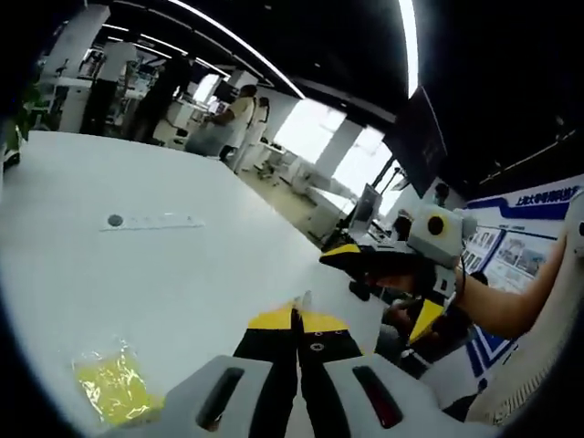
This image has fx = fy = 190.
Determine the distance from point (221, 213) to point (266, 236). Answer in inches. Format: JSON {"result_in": 7}
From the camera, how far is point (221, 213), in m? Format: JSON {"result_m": 0.61}
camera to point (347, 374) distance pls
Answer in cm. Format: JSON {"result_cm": 5}
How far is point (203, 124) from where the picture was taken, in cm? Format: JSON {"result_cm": 191}
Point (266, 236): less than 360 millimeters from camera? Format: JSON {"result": false}
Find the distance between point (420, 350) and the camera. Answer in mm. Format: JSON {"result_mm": 712}
